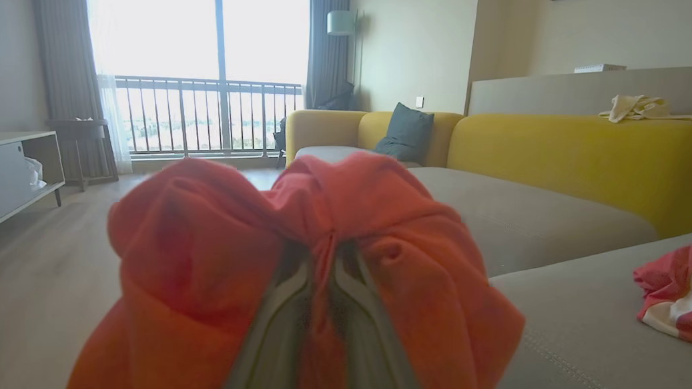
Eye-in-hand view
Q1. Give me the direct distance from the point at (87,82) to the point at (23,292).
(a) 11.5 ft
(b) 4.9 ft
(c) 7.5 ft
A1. (c) 7.5 ft

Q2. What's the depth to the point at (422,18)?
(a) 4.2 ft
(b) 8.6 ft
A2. (b) 8.6 ft

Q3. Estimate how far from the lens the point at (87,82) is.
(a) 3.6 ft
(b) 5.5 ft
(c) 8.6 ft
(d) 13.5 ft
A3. (c) 8.6 ft

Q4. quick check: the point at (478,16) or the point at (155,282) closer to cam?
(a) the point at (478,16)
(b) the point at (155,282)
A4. (b) the point at (155,282)

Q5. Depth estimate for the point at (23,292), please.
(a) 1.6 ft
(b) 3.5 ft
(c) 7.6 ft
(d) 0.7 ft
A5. (b) 3.5 ft

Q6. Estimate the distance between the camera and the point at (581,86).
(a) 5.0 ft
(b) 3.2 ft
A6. (a) 5.0 ft

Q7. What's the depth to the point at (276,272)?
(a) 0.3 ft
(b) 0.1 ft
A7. (a) 0.3 ft

